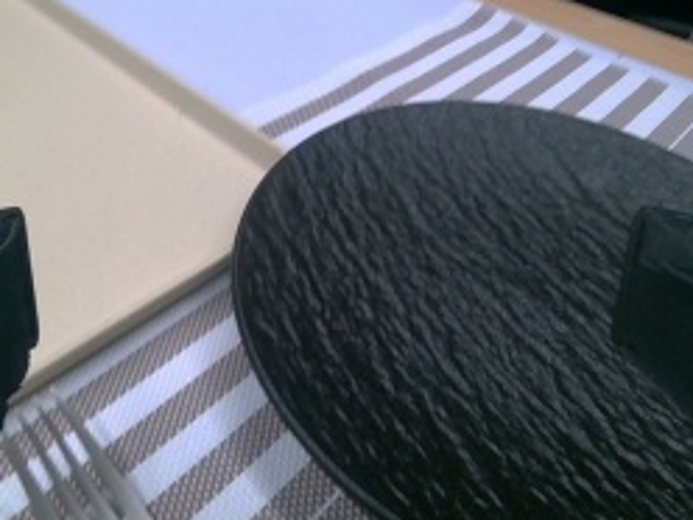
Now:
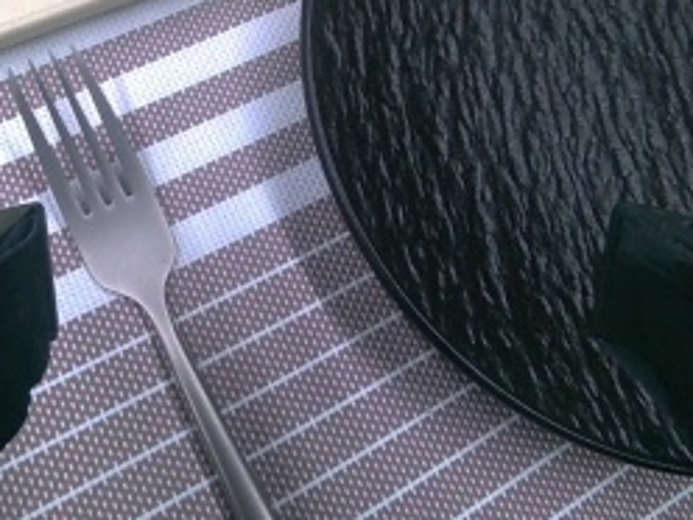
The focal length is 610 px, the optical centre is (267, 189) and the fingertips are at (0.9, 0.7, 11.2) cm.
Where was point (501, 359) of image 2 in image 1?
out of view
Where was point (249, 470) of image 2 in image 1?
out of view
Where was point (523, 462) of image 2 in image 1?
out of view
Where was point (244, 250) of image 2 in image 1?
out of view
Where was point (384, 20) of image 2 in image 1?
[303, 303]
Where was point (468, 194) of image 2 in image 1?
[425, 417]
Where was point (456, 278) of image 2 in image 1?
[444, 492]
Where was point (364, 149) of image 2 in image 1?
[320, 403]
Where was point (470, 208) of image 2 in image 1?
[432, 428]
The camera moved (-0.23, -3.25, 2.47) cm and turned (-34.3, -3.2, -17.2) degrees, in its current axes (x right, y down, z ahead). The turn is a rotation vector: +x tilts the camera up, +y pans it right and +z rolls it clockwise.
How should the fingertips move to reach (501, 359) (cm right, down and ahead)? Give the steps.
Same point in image 1: out of view, so can't triangulate
Estimated depth: about 14.5 cm
Right of the camera = (x - centre x) * depth / focal length = (501 - 267) * 14.5 / 610 = 5.6 cm
Down from the camera = (y - centre y) * depth / focal length = (359 - 189) * 14.5 / 610 = 4.0 cm
From the fingertips = (right, down, depth) - fingertips = (5.6, 4.0, 14.5) - (0.9, 0.7, 11.2) = (4.7, 3.3, 3.3) cm
Between the fingers? no
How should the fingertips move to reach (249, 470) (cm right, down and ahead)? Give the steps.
Same point in image 1: out of view, so can't triangulate
Estimated depth: about 14.8 cm
Right of the camera = (x - centre x) * depth / focal length = (249 - 267) * 14.8 / 610 = -0.4 cm
Down from the camera = (y - centre y) * depth / focal length = (470 - 189) * 14.8 / 610 = 6.8 cm
From the fingertips = (right, down, depth) - fingertips = (-0.4, 6.8, 14.8) - (0.9, 0.7, 11.2) = (-1.3, 6.1, 3.6) cm
Between the fingers? no
